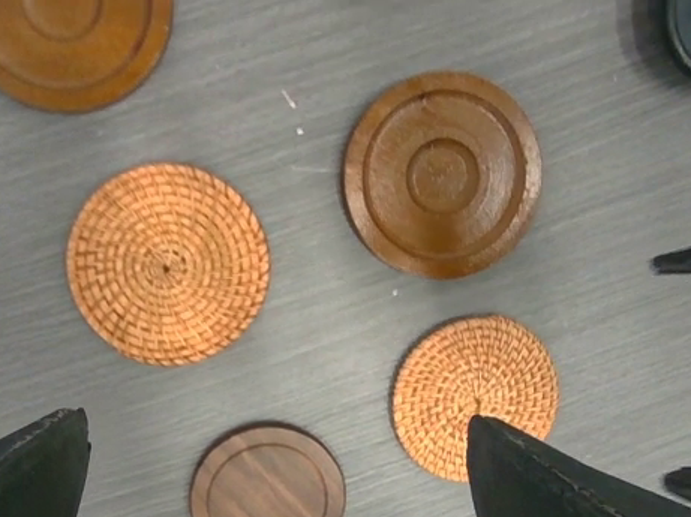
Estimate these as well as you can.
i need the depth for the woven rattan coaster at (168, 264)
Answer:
Approximately 0.348 metres
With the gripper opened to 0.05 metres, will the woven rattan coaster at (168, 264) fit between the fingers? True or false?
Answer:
False
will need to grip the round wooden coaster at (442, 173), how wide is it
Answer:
Approximately 0.108 metres
